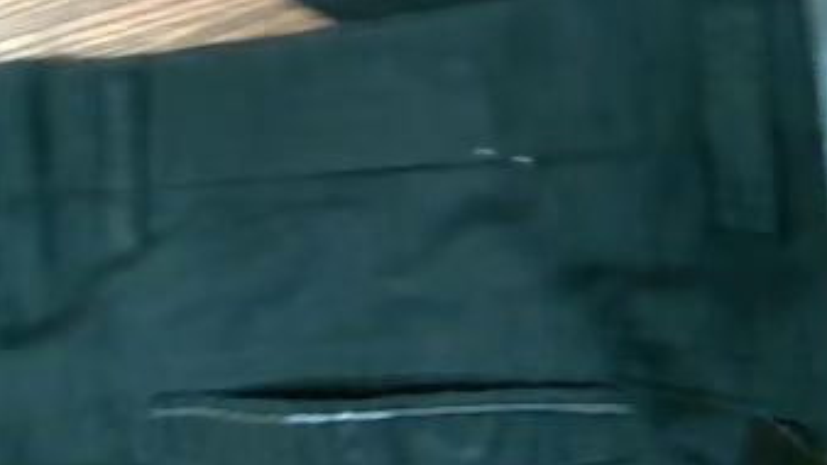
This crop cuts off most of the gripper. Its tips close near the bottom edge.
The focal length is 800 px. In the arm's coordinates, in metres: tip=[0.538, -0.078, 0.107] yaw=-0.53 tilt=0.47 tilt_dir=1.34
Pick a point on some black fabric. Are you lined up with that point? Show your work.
Black fabric: at (358, 297)
Spot straight below the gripper: (440, 307)
Gap right in the image ≈ -0.022 m
Gap up in the image ≈ 0.002 m
Image right, in the arm's axes = (cos(yaw), sin(yaw)) = (cos(-0.53), sin(-0.53)) = (0.863, -0.506)
Image up, in the arm's axes = (-sin(yaw), cos(yaw)) = (0.506, 0.863)
Move = gap right · image right + gap up · image up = -0.022 · (0.863, -0.506) + 0.002 · (0.506, 0.863) = (-0.018, 0.013) m
Target = tip + move = (0.538, -0.078) + (-0.018, 0.013) = (0.520, -0.065) m
Distance to move = √((-0.018)² + 0.013²) = 0.022 m
Lined up (within 0.02 m)? 0.022 ≥ 0.02, so no
